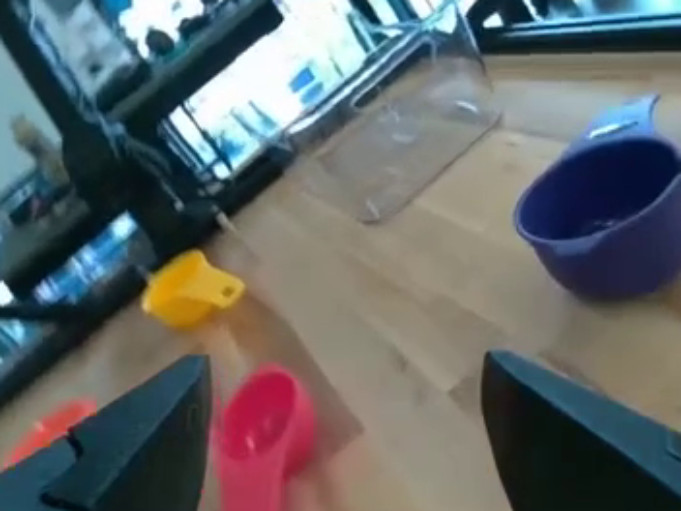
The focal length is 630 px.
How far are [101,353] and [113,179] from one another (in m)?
0.191

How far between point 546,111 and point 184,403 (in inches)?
18.01

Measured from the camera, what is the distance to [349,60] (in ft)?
2.374

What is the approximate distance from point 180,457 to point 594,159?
0.964 feet

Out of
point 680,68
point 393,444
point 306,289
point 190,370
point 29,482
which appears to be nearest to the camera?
point 29,482

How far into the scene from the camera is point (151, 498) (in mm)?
70

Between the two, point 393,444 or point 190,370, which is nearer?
point 190,370

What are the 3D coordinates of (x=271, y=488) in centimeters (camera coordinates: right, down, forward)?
(-3.4, 11.6, 30.6)

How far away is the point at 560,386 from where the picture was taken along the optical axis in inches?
3.66

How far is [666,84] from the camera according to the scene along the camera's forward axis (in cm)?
42.0

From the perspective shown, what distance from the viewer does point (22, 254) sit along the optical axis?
1.084 m

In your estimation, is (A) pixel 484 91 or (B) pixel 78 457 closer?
(B) pixel 78 457

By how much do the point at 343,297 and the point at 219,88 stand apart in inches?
34.14

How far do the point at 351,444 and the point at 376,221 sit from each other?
0.222 m

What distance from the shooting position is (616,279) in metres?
0.286

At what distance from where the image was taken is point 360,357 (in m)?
0.387

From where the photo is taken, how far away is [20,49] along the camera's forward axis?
65.6 centimetres

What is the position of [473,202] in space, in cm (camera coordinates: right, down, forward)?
(9.2, -3.7, 44.9)

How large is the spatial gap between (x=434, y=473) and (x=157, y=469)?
0.237 m

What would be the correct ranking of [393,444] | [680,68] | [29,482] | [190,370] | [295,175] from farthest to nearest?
[295,175]
[680,68]
[393,444]
[190,370]
[29,482]

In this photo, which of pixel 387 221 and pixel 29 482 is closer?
pixel 29 482

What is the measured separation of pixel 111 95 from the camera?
1174 mm

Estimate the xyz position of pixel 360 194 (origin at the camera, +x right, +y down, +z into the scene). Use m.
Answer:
(0.015, -0.047, 0.493)
